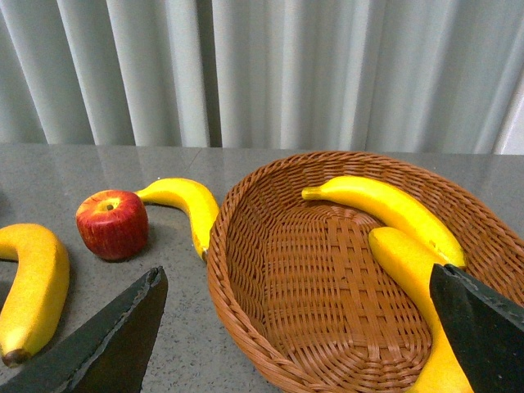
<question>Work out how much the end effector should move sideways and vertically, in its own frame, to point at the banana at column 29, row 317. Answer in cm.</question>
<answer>18.5 cm left and 13.0 cm down</answer>
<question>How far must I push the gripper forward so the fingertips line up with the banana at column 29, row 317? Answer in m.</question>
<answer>0.091 m</answer>
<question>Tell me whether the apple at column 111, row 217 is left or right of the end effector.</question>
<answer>left</answer>
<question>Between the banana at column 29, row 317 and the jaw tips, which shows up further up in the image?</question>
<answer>the jaw tips</answer>
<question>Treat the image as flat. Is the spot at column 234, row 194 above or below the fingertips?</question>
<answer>above</answer>
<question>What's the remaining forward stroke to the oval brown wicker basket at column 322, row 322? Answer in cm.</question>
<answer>10.2 cm</answer>
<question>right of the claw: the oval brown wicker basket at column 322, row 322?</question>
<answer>yes</answer>
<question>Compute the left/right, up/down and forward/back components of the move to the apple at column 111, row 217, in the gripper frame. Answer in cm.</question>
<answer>15.9 cm left, 10.8 cm down and 19.6 cm forward</answer>
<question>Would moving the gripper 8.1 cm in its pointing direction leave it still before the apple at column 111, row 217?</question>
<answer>yes</answer>
